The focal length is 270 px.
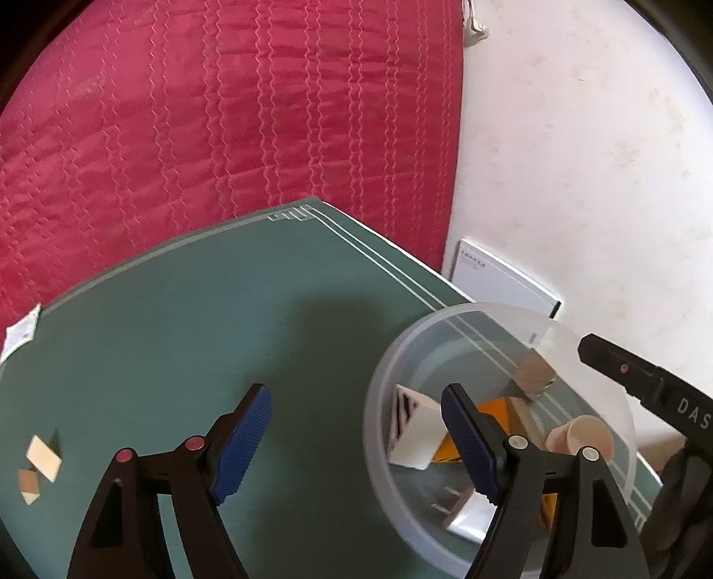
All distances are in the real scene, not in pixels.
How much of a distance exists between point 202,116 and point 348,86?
309mm

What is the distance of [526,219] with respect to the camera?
656 mm

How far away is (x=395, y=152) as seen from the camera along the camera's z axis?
0.606 meters

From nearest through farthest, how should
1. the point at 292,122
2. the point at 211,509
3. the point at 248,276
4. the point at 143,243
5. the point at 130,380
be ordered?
the point at 211,509, the point at 130,380, the point at 248,276, the point at 143,243, the point at 292,122

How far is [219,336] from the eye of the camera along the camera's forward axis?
242mm

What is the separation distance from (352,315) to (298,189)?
39.6cm

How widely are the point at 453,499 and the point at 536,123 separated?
32.29 inches

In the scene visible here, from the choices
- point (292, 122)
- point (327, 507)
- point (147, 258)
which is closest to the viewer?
point (327, 507)

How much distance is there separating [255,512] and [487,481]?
0.145 metres

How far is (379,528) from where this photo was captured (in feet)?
0.422

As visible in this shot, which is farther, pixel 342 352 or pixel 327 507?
pixel 342 352

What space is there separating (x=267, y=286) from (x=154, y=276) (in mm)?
199

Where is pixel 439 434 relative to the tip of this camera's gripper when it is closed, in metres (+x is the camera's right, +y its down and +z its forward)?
(0.050, 0.041, 0.026)

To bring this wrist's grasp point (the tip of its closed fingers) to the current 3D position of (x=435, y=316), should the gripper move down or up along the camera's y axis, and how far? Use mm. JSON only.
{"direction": "up", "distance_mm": 33}

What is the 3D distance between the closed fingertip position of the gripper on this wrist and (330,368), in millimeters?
94

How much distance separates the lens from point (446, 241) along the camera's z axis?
95.9 centimetres

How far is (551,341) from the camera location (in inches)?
8.66

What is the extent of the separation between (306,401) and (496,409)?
0.135 metres

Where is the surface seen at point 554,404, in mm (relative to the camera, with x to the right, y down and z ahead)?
(170, 79, 188)

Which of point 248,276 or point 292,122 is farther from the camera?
point 292,122

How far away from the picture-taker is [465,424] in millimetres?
84

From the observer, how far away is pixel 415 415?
0.500 feet

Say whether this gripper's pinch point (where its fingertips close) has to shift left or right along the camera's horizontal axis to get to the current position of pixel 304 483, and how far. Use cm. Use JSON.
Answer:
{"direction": "left", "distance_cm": 3.5}

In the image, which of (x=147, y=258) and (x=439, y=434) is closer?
(x=439, y=434)

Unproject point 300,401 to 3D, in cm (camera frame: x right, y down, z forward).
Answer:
(-4.5, 6.6, 19.7)

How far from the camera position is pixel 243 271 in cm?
32.5

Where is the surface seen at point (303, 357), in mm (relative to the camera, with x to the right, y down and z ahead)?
(-48, 37, 229)
